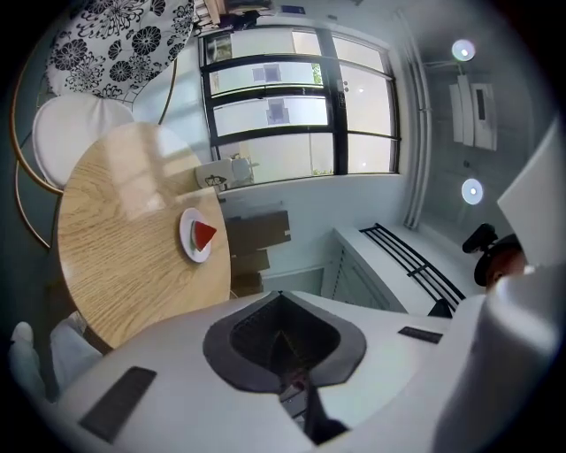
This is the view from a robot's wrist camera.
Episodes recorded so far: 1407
Query: Range to the spot at pixel <272, 113>? Measure in m. Leave out the unit.
Result: 1.98
Query: how far between the wedge at <203, 234> and the spot at pixel <272, 113>
Measure in m. Leave out the unit.
Result: 2.63
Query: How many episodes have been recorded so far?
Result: So far, 1407 episodes have been recorded.
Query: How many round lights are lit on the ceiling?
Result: Two lights
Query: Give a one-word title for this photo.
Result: Tabletop
Query: What's the depth of the wedge at <203, 234> in this frame? Measure in m. Leave out the unit.
Result: 0.32
Query: depth from camera for the spot at pixel <185, 247>
Measure in m. Leave out the unit.
Result: 0.27
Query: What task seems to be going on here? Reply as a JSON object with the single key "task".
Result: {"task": "reaching toward a plate with a red wedge on a wooden table"}
